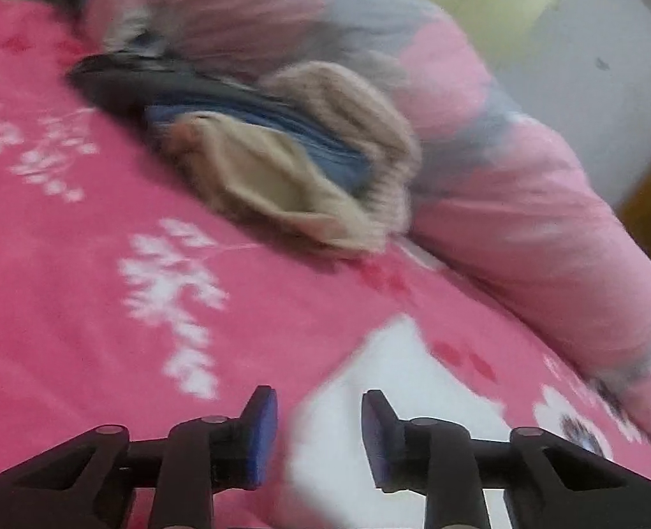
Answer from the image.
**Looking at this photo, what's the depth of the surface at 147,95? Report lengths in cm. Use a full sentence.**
Looking through the camera, the surface at 147,95 is about 41.4 centimeters away.

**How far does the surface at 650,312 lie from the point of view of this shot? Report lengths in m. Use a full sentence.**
The camera sees the surface at 650,312 at a depth of 0.792 meters.

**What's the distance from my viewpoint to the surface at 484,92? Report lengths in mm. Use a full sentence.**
Relative to the camera, the surface at 484,92 sits at a depth of 690 millimeters.

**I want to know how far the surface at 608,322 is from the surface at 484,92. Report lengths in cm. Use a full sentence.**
The straight-line distance between the surface at 608,322 and the surface at 484,92 is 47.5 centimeters.

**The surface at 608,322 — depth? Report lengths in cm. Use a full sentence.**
From where the picture was taken, the surface at 608,322 is about 77.8 centimeters away.

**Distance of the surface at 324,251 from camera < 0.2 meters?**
No

